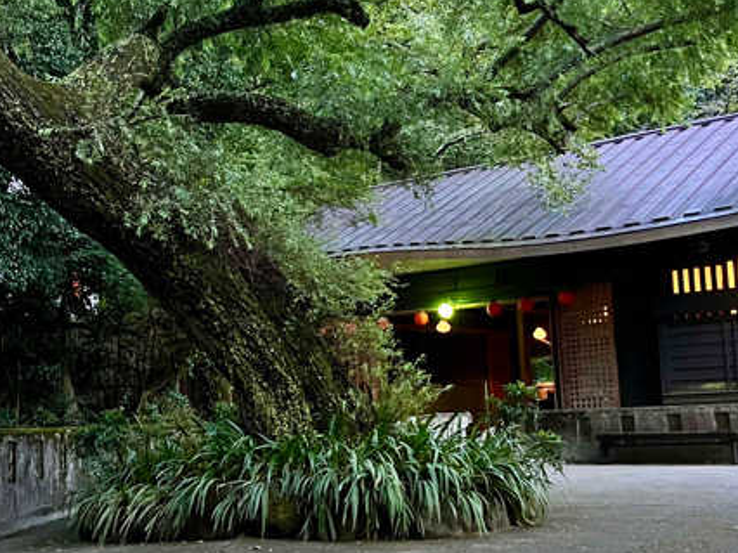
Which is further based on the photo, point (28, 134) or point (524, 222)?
point (524, 222)

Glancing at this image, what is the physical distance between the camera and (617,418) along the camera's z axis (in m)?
13.8

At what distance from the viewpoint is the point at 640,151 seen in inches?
680

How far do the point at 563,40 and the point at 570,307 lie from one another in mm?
7701

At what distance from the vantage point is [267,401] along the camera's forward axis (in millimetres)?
7749

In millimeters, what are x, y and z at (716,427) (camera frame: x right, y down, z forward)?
(4518, 1966, 13046)

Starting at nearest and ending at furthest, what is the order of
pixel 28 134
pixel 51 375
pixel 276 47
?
pixel 28 134
pixel 276 47
pixel 51 375

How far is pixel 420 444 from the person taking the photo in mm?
7496

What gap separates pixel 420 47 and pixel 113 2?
3532mm

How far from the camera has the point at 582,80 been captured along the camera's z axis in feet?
30.4

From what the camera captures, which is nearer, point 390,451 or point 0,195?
point 390,451

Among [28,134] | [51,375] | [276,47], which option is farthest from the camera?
[51,375]

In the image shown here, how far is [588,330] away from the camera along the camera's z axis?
15954mm

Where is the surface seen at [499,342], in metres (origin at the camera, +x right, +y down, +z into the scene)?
(2.89, 1.46, 21.97)

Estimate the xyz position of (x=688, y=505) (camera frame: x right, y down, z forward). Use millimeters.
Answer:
(2618, 1879, 8204)

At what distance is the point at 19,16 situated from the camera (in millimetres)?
9948

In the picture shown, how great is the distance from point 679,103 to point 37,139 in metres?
6.15

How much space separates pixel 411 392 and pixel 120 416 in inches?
109

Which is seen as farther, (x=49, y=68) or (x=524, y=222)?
(x=524, y=222)

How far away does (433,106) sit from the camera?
8419 millimetres

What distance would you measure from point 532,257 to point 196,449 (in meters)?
9.10

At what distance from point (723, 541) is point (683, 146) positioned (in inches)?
454

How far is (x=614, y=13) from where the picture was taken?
9125mm
